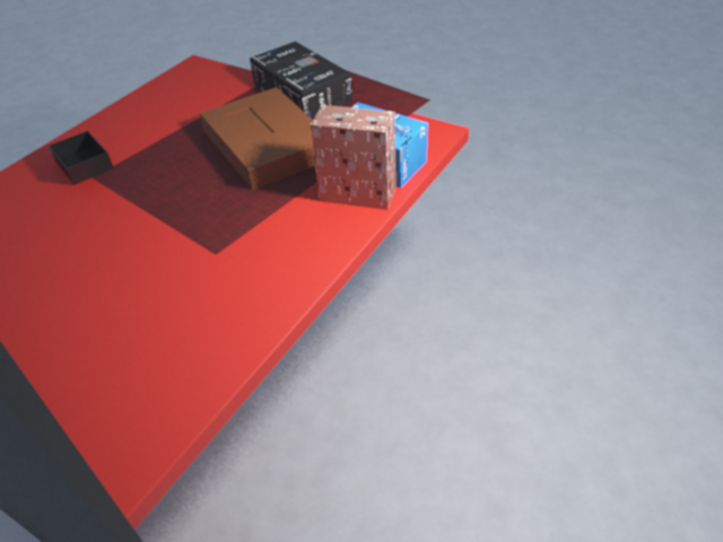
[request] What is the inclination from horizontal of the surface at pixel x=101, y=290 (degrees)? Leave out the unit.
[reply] 0
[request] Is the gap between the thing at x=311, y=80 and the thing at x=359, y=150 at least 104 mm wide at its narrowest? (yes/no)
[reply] yes
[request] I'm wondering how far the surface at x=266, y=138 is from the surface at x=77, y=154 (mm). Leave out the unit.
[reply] 353
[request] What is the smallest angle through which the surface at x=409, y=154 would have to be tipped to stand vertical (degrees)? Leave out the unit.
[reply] 0
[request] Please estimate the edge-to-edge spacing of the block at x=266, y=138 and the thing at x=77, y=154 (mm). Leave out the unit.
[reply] 174
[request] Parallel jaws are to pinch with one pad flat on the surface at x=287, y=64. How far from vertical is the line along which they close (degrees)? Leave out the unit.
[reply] 0
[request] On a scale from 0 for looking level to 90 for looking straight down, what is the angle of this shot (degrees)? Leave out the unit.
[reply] 44
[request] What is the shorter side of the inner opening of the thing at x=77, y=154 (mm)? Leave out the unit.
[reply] 68
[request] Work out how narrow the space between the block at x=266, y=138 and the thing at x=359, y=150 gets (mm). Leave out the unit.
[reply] 52
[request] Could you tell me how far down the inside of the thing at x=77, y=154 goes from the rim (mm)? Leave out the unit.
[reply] 32
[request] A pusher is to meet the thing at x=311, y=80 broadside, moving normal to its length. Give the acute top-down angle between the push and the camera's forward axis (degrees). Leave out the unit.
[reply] 52
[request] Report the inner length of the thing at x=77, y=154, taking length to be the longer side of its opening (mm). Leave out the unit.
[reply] 90
